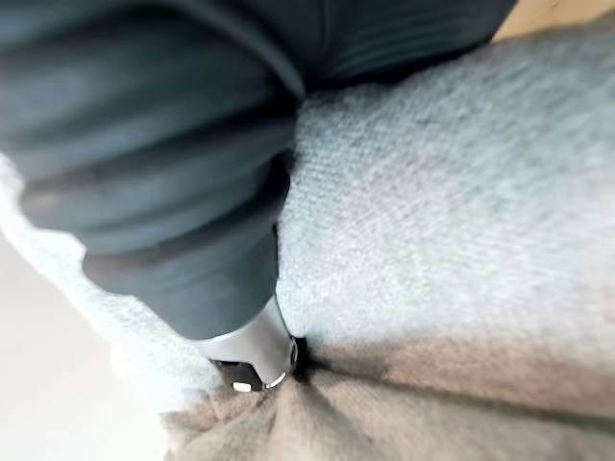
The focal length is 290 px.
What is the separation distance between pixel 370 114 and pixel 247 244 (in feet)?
0.137

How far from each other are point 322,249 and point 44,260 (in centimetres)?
6.9

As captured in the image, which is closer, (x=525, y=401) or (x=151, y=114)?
(x=151, y=114)

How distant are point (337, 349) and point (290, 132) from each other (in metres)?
0.060

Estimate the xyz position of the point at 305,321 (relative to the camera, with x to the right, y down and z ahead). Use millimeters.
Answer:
(1, 23, 85)

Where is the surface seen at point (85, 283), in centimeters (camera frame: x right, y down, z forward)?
(-5.6, 1.0, 7.6)

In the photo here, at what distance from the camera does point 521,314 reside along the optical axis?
62mm

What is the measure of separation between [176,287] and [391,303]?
0.052 meters

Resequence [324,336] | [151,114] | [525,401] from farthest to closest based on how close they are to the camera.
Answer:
1. [324,336]
2. [525,401]
3. [151,114]

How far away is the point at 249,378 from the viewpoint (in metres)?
0.087

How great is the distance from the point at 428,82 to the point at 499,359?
0.064 metres

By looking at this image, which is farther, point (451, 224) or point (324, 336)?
point (324, 336)

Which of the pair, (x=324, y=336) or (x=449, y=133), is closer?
(x=449, y=133)

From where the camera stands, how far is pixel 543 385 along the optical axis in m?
0.062

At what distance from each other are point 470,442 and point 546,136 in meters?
0.064

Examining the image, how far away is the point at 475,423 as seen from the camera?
0.065 m

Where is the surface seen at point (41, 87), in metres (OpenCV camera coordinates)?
(-0.033, -0.020, 0.037)

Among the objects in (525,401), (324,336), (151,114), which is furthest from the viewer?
(324,336)

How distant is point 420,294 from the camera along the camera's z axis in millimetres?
73

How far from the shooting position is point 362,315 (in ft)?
0.252

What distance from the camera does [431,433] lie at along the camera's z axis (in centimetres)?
6.7

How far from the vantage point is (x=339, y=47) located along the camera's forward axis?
6.0 centimetres

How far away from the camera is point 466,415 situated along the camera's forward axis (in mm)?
67
